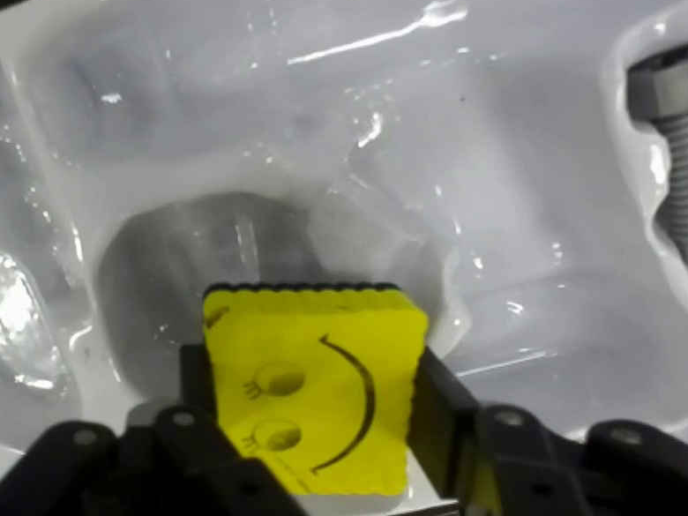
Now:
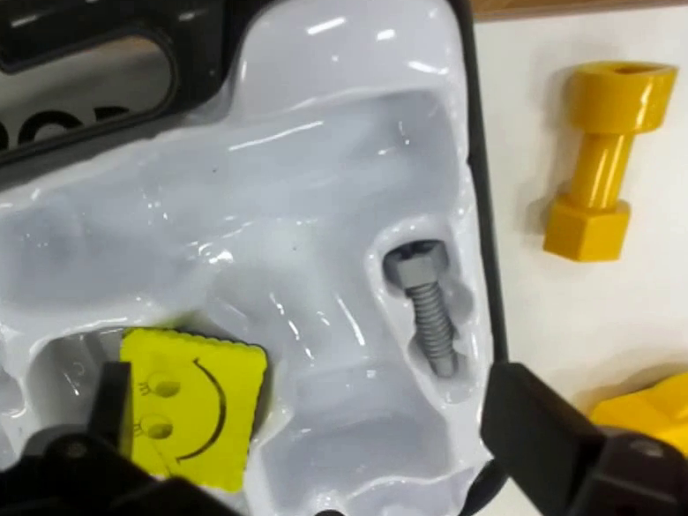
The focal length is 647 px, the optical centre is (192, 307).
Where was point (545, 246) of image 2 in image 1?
out of view
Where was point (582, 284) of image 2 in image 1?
out of view
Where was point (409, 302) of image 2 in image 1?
[662, 144]
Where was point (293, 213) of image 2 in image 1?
[468, 39]
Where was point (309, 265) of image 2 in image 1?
[485, 122]
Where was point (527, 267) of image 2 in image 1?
out of view
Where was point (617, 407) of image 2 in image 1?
out of view
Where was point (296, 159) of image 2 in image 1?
out of view
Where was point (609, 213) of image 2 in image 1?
out of view
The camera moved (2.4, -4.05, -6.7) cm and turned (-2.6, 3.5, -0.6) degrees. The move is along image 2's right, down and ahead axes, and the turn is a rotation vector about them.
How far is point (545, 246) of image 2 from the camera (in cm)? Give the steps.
In image 1: out of view, so can't triangulate
Depth ≈ 25.1 cm
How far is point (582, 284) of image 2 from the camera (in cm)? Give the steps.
In image 1: out of view, so can't triangulate
Depth ≈ 27.1 cm
